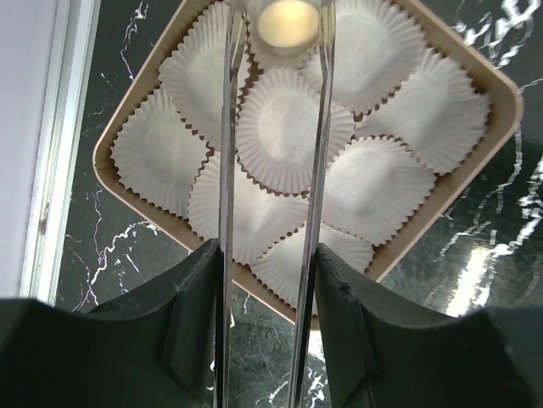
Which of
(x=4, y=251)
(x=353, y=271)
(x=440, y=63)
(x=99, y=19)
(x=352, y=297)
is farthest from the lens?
(x=4, y=251)

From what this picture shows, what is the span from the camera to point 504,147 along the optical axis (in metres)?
0.232

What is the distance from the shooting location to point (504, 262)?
249 millimetres

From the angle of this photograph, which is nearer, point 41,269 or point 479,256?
point 479,256

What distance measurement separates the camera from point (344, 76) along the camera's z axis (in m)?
0.204

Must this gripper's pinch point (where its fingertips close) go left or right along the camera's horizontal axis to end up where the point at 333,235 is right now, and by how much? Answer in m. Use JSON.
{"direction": "right", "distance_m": 0.042}

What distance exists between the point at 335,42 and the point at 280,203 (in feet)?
0.348

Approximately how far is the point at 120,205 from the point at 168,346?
21.3 centimetres

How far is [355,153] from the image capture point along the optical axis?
0.225 m

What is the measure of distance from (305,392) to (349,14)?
0.289 m

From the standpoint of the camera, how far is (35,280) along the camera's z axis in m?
0.323

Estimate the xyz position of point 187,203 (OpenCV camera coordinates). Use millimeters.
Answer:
(-58, -2, 226)

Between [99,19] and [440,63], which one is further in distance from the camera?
[99,19]

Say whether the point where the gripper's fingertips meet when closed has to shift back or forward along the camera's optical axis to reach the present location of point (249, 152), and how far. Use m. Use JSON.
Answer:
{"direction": "forward", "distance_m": 0.065}

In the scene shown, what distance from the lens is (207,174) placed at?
8.62 inches

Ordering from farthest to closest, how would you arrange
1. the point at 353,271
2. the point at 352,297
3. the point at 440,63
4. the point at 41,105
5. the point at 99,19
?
1. the point at 41,105
2. the point at 99,19
3. the point at 440,63
4. the point at 353,271
5. the point at 352,297

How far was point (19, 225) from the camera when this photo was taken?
31.2 centimetres

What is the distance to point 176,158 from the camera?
0.218 meters

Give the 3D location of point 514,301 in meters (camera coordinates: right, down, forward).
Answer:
(0.189, 0.073, 0.255)

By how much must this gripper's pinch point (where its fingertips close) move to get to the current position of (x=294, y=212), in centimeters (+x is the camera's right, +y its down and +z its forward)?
(1.7, -1.6, 7.5)

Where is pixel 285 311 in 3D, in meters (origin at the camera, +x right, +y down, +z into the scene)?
(0.008, 0.067, 0.212)

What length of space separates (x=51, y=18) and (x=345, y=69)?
0.214 metres

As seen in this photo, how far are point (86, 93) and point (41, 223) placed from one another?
15.1cm

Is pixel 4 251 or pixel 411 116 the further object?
pixel 4 251

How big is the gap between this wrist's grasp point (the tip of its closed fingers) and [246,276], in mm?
77

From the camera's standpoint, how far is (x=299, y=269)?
0.242 meters
